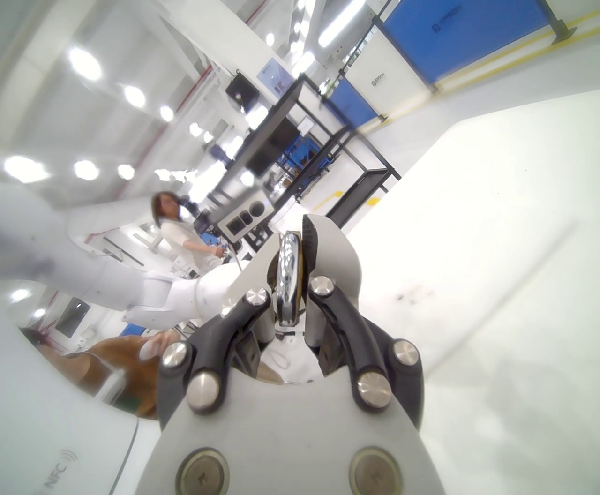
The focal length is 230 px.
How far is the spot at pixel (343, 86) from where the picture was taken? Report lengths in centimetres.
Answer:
384.1 cm
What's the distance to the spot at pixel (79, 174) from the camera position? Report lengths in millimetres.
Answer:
4572 mm
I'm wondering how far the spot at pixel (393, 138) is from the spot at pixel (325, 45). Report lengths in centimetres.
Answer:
293.4 cm
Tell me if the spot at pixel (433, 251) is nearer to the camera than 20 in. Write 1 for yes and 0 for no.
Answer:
1
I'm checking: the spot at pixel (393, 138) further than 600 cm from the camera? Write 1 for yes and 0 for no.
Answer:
0
